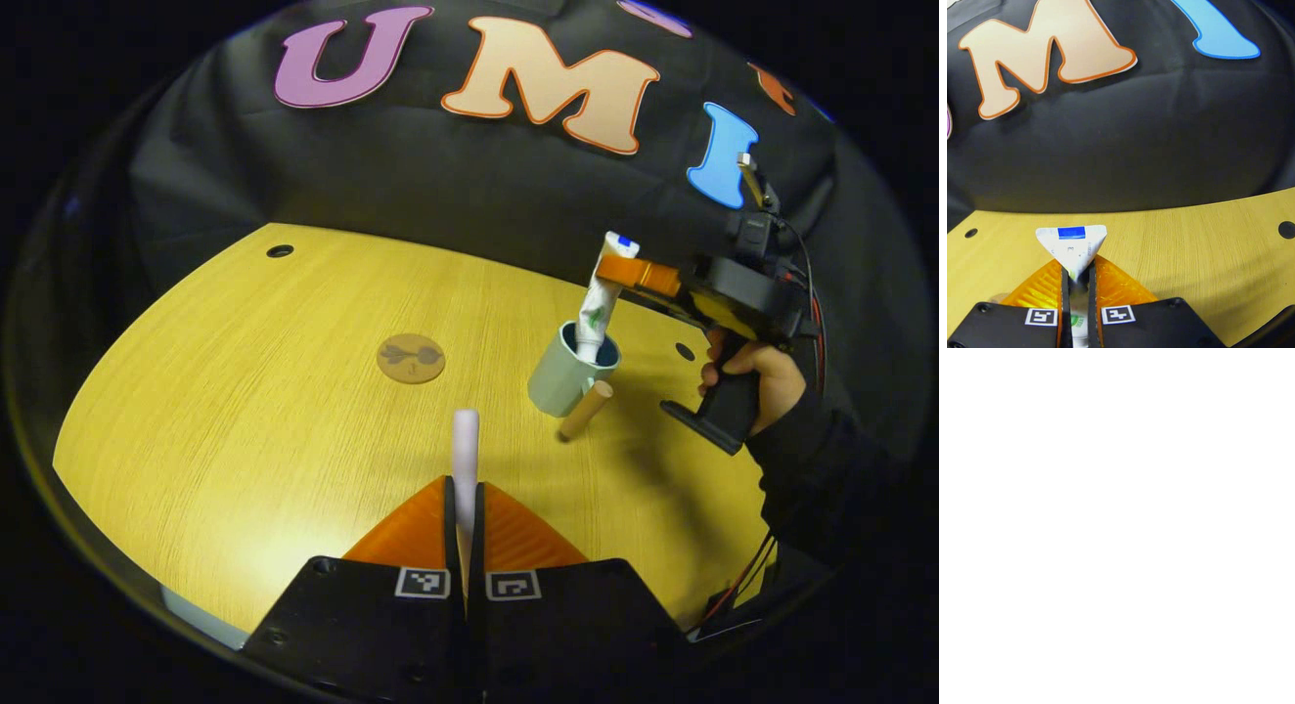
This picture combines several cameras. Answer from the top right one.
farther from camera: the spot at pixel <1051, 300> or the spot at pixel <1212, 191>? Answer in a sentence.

My answer is the spot at pixel <1212, 191>.

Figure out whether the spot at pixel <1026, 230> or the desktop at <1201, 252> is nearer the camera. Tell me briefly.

Looks like the desktop at <1201, 252>.

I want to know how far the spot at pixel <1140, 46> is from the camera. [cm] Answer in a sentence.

The spot at pixel <1140, 46> sits about 26.6 cm away.

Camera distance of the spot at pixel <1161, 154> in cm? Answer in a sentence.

The camera is 36.4 cm from the spot at pixel <1161, 154>.

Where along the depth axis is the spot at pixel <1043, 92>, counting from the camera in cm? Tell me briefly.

31.9 cm from the camera.

